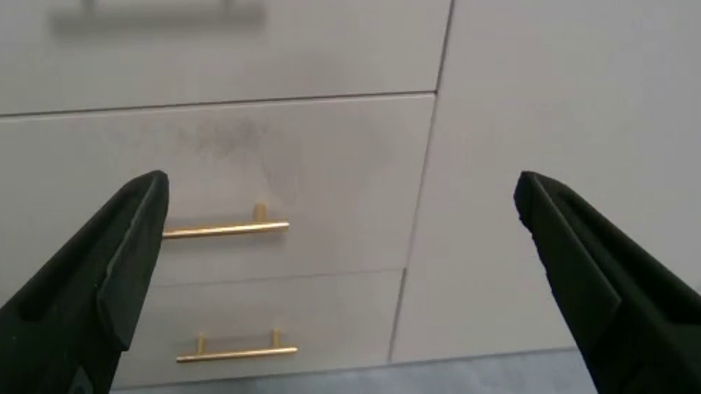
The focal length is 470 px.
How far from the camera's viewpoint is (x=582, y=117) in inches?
16.73

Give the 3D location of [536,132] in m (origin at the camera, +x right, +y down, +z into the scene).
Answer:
(0.165, -0.057, 0.429)

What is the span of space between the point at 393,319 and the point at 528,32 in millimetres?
392

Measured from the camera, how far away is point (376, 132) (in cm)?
39.8

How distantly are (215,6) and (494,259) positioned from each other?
0.41 metres

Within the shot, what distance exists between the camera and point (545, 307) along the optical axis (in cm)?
65.8

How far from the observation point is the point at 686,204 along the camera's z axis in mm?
541

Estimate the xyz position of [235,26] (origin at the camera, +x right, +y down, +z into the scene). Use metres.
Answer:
(-0.080, -0.118, 0.314)

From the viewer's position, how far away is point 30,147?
34.8 centimetres

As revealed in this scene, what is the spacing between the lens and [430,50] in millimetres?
354

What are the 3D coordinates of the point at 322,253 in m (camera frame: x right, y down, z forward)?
(-0.031, 0.061, 0.497)

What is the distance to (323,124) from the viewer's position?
38.2cm

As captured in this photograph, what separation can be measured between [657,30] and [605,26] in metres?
0.05

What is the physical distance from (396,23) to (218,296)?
357 mm

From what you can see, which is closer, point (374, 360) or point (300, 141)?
point (300, 141)

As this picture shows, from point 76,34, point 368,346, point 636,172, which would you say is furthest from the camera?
point 368,346

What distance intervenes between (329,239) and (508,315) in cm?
31.7

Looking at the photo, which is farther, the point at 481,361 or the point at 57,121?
the point at 481,361

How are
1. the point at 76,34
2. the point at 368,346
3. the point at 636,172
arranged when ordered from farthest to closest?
the point at 368,346
the point at 636,172
the point at 76,34

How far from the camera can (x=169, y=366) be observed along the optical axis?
2.034ft

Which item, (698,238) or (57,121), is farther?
(698,238)

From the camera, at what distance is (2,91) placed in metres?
0.31

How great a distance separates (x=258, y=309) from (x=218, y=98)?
0.968 ft
